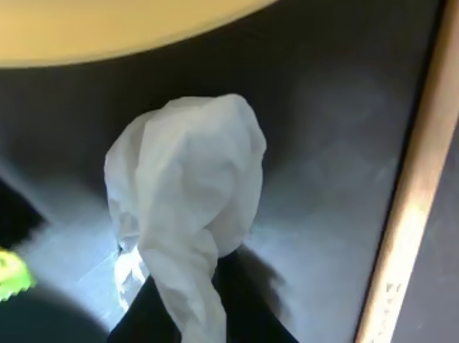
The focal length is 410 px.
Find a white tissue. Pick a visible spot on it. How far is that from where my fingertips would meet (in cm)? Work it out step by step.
Where the fingertips would meet: at (189, 261), depth ≈ 9.5 cm
White tissue: at (186, 153), depth ≈ 7.4 cm
Forward = object depth - fingertip depth = 7.4 - 9.5 = -2.1 cm
Right of the fingertips ≈ 0.0 cm
Down from the fingertips ≈ -2.7 cm
Straight-line distance = sqrt(forward^2 + right^2 + down^2) = sqrt((-2.1)^2 + 0.0^2 + (-2.7)^2) = 3.4 cm
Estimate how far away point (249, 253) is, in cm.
10.4
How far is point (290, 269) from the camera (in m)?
0.106
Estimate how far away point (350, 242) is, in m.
0.103
